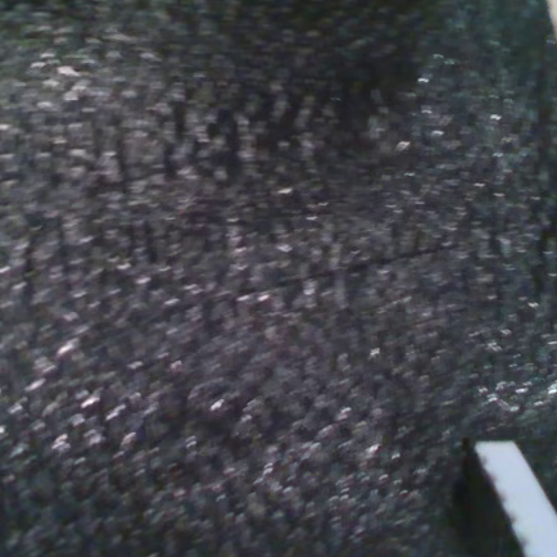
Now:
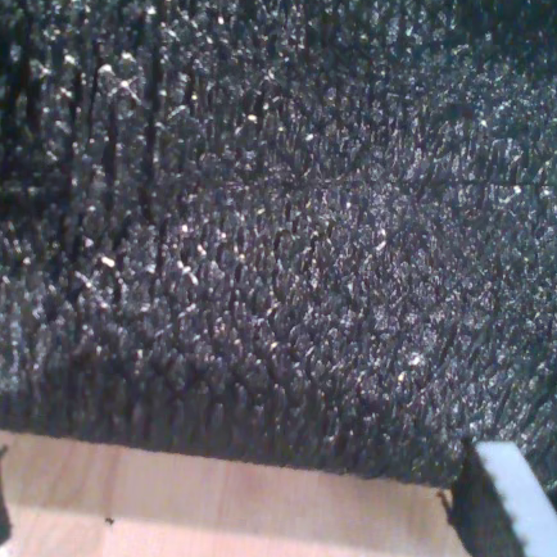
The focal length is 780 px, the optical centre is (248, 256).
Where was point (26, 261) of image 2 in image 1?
out of view
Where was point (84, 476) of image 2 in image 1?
out of view
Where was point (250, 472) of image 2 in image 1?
out of view
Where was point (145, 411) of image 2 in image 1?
out of view
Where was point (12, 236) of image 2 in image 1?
out of view
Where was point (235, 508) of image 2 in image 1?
out of view
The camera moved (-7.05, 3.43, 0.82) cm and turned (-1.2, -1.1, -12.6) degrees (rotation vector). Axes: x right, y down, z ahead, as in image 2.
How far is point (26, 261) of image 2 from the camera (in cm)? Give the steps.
Same point in image 1: out of view, so can't triangulate
Depth by eye ≈ 23.7 cm
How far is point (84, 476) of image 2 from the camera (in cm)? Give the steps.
Same point in image 1: out of view, so can't triangulate
Depth by eye ≈ 31.2 cm
